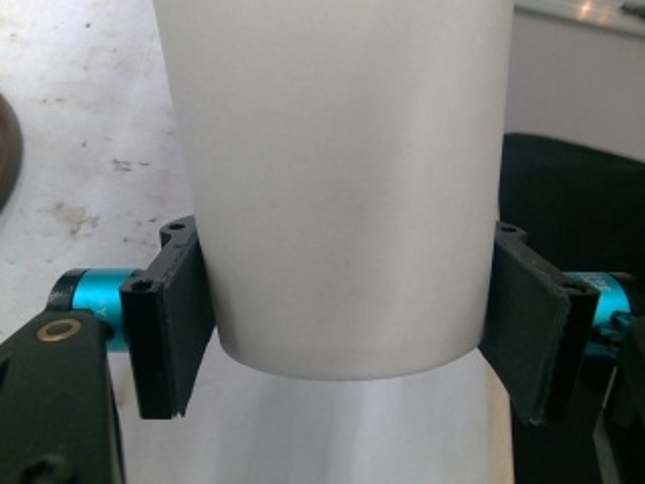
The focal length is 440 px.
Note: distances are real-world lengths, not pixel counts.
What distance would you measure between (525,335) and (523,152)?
1.154ft

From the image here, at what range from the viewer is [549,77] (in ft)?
3.520

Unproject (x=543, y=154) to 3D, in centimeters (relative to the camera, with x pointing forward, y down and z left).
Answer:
(37.6, -7.4, -18.4)

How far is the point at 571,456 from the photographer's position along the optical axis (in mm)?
289

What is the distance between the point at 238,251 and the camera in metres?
0.066

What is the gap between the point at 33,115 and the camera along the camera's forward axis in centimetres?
19.2

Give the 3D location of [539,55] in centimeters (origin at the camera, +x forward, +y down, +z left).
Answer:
(109.4, -45.6, -52.8)

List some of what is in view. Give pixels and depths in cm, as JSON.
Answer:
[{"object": "cup", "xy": [345, 182], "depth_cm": 6.0}]

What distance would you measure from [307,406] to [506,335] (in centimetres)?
10.7

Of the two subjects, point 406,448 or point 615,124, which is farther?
point 615,124

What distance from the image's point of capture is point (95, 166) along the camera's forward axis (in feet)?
0.617

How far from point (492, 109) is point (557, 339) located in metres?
0.035

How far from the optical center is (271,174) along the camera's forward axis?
0.060 meters

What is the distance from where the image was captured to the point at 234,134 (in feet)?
0.198

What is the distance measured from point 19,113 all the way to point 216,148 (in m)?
0.185

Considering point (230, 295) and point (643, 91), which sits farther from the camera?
point (643, 91)

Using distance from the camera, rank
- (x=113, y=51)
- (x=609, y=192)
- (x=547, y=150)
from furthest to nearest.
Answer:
(x=547, y=150), (x=609, y=192), (x=113, y=51)

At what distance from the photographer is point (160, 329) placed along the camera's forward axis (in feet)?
0.217
